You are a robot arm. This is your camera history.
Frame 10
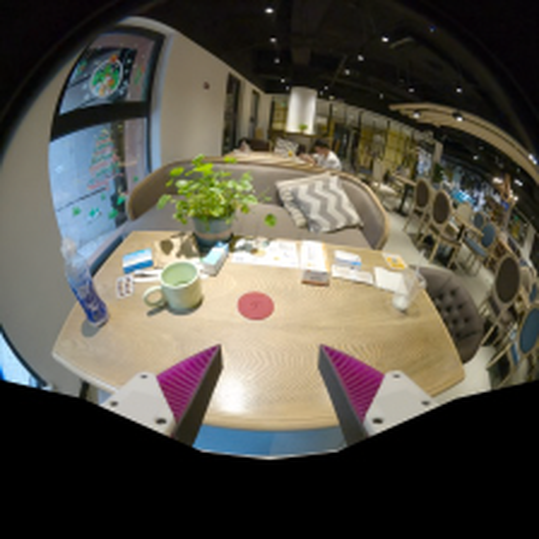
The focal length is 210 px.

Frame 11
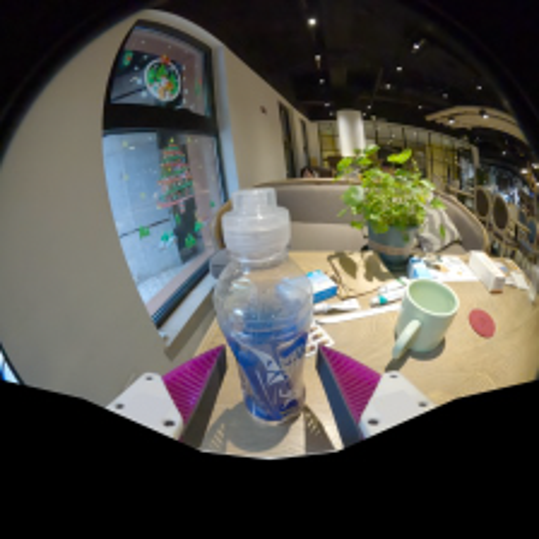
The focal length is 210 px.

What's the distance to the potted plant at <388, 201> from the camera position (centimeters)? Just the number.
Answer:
38.6
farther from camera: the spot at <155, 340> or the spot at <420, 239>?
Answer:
spot at <420, 239>
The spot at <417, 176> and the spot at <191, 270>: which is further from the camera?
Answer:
spot at <191, 270>
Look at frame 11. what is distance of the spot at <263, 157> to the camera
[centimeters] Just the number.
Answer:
222.0
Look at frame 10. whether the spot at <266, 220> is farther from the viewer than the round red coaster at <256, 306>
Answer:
Yes.
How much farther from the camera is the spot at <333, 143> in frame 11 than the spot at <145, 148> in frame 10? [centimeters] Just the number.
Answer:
375.4
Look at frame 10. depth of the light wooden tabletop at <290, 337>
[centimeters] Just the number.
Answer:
44.9
